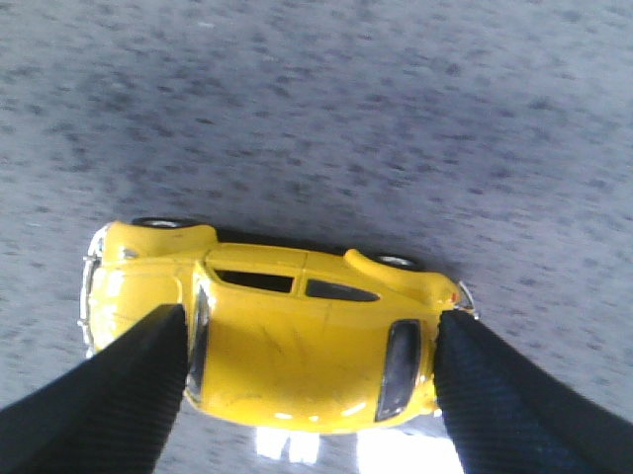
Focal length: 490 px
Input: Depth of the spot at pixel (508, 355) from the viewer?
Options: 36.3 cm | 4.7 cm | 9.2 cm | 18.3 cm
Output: 9.2 cm
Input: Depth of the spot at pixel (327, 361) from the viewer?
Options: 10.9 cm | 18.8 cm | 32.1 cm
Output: 10.9 cm
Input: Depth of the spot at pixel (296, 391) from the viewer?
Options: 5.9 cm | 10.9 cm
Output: 10.9 cm
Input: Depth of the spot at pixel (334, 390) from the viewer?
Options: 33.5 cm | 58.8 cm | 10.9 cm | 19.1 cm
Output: 10.9 cm
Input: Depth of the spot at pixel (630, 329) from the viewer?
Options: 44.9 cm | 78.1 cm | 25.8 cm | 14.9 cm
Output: 14.9 cm
